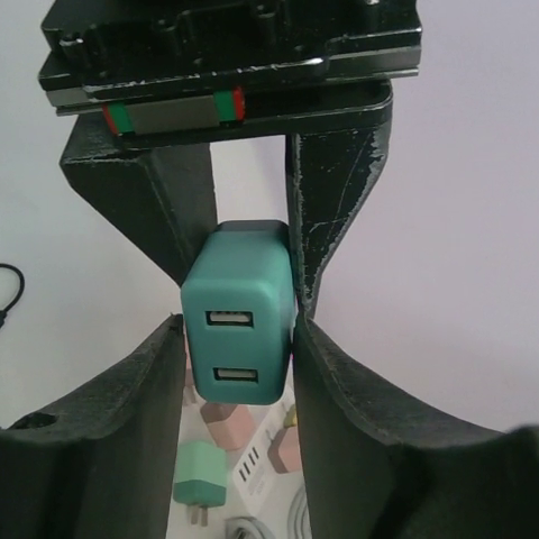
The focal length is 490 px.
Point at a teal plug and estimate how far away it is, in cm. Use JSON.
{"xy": [238, 303], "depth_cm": 12.1}
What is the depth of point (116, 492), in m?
0.063
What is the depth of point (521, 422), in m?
0.599
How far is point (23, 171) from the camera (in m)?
0.367
